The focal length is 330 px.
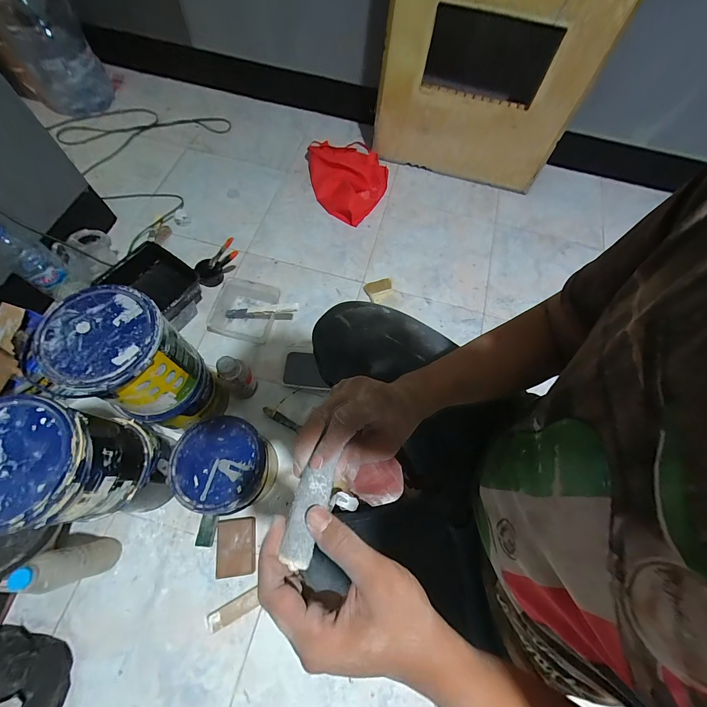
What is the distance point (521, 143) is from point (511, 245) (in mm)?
345

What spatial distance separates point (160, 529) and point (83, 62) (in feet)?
5.376

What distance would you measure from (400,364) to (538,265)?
2.865ft

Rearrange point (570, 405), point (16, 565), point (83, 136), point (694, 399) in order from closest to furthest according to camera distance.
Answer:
point (694, 399)
point (570, 405)
point (16, 565)
point (83, 136)

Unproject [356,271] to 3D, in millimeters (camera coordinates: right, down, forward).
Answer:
(10, -267, 1063)

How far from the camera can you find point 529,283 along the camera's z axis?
1047 millimetres

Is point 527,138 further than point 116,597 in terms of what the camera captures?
Yes

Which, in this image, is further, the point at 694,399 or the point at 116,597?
the point at 116,597

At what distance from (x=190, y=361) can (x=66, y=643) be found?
2.087 feet

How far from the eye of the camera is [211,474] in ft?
2.064

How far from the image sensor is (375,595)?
22.2cm

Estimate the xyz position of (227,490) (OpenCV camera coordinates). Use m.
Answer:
(-0.238, 0.259, 0.617)

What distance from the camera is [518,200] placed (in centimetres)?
124.1

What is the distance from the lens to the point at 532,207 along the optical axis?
1.241 meters

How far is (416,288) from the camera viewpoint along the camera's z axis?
104.3 cm

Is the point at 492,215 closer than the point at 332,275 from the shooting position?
No

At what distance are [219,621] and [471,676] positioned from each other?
679 mm

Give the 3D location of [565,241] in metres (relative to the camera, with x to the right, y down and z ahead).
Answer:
(0.767, -0.405, 1.181)

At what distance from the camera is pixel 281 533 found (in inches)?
9.69

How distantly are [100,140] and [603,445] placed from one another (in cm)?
184.5

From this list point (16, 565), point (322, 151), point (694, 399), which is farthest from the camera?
point (322, 151)

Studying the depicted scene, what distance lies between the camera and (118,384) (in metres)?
0.501

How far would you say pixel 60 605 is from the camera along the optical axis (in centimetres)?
69.8
